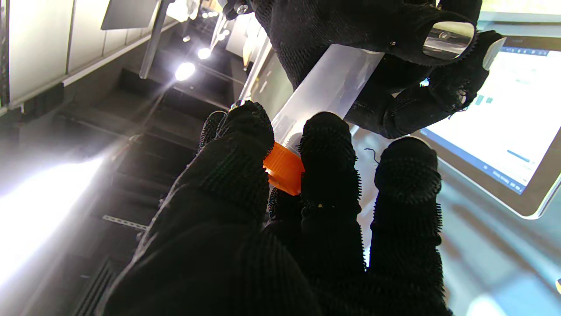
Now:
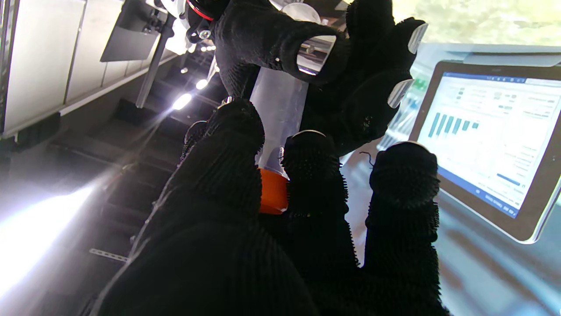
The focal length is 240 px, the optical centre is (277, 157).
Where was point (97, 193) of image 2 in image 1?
[107, 163]
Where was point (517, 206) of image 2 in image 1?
[524, 183]
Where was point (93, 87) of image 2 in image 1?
[94, 57]
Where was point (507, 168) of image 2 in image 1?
[518, 145]
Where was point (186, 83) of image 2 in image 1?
[188, 52]
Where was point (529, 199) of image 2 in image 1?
[537, 177]
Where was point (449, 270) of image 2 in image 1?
[449, 240]
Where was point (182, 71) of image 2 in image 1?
[184, 39]
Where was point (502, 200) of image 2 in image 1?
[509, 176]
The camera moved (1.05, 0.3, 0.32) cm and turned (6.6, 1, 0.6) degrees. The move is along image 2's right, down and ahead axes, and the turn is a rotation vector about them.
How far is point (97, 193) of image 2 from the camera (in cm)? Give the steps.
Match in image 1: (107, 163)
Lens distortion: small
Corrected for the turn = (107, 163) rotated by (-6.6, -1, -0.6) degrees = (99, 193)
Shift in x = 99 - 97 = 2 px, too small to triangulate
Estimated depth: about 296.6 cm
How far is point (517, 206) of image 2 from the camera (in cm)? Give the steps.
Match in image 1: (524, 183)
Lens distortion: small
Corrected for the turn = (524, 183) rotated by (-6.6, -1, -0.6) degrees = (520, 208)
Shift in x = 520 - 517 = 3 px, too small to triangulate
Estimated depth: about 49.7 cm
